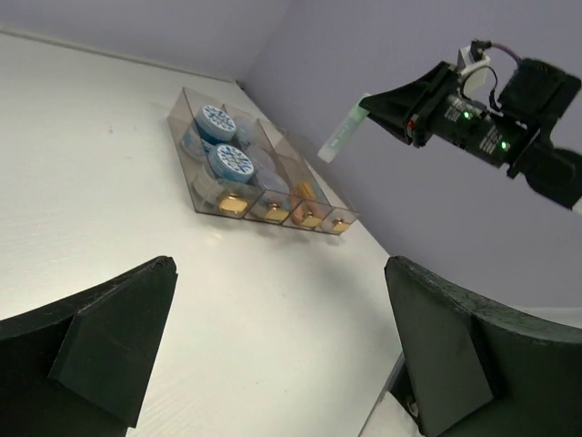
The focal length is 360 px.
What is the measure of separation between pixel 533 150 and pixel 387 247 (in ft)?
1.522

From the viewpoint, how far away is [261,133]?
64.3 centimetres

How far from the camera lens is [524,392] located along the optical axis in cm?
6.2

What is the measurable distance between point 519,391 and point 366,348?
1.592ft

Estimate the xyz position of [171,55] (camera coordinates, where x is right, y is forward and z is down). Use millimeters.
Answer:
(-255, 738, -350)

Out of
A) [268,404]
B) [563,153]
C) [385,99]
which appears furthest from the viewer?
[385,99]

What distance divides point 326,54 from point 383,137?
23.7 centimetres

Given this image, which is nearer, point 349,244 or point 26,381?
point 26,381

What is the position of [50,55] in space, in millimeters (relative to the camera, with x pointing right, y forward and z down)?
(-355, 514, -246)

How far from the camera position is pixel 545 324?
77 mm

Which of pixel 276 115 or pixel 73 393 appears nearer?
pixel 73 393

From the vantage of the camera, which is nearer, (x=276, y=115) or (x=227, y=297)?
(x=227, y=297)

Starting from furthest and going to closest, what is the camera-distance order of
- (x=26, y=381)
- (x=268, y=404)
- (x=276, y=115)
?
(x=276, y=115), (x=268, y=404), (x=26, y=381)

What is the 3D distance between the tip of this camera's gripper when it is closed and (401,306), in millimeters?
51

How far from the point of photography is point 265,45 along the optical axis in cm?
89.7

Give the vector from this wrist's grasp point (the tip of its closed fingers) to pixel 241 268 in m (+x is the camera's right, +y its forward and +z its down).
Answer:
(-0.062, 0.316, 0.041)

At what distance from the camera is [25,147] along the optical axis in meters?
0.381

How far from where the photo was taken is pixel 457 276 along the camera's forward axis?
77.6cm

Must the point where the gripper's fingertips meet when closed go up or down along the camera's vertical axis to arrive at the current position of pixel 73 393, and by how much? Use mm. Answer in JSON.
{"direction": "down", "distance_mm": 24}

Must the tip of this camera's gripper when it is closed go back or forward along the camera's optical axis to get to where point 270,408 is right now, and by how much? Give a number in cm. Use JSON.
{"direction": "forward", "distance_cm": 20.8}

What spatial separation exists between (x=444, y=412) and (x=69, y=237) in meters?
0.361

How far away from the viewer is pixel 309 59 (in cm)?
84.8

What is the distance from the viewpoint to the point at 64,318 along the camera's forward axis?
83 millimetres

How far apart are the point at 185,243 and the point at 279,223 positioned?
184 mm

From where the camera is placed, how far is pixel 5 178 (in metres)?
0.343

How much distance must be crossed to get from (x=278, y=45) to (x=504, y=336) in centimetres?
94.2

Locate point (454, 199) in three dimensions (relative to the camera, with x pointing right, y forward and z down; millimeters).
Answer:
(339, 749, -51)
